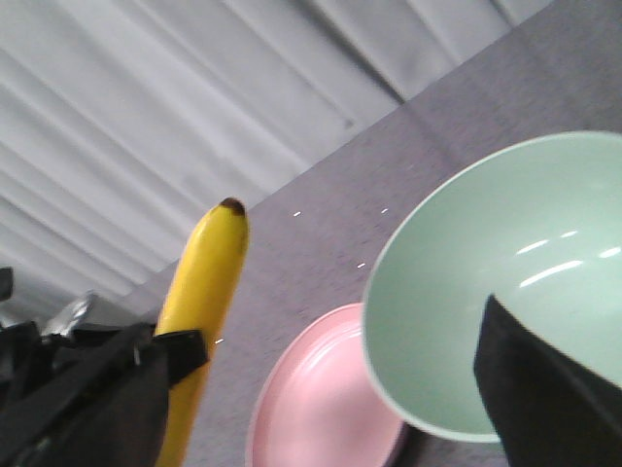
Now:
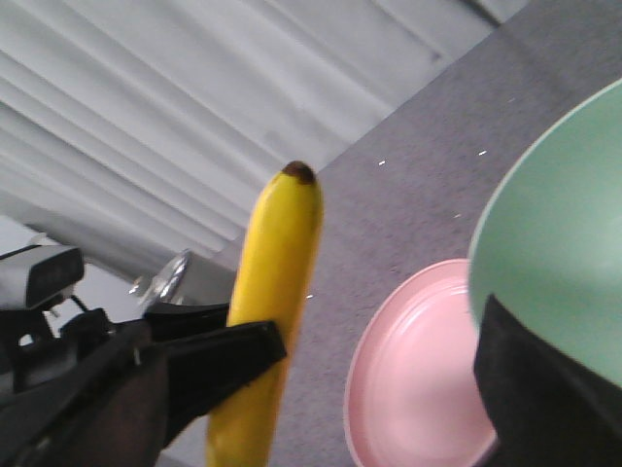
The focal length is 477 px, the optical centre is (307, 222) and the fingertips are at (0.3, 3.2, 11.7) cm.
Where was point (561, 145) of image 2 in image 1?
[442, 205]
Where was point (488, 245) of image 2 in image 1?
[382, 280]
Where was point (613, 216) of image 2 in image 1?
[481, 267]
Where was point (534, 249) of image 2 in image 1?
[418, 289]
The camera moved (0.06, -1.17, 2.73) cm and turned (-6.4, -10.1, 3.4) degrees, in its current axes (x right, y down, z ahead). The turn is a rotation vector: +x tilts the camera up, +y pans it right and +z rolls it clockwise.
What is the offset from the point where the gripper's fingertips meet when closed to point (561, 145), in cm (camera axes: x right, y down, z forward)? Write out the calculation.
In image 1: (442, 205)
Lens distortion: small, but the parallax is too slight for a reliable depth
Depth ≈ 30.0 cm
Right of the camera ≈ 15.7 cm
Down from the camera ≈ -4.8 cm
From the fingertips = (right, down, depth) - fingertips = (15.7, -4.8, 30.0) - (0.3, 3.2, 11.7) = (15.4, -8.0, 18.3) cm
Between the fingers? no
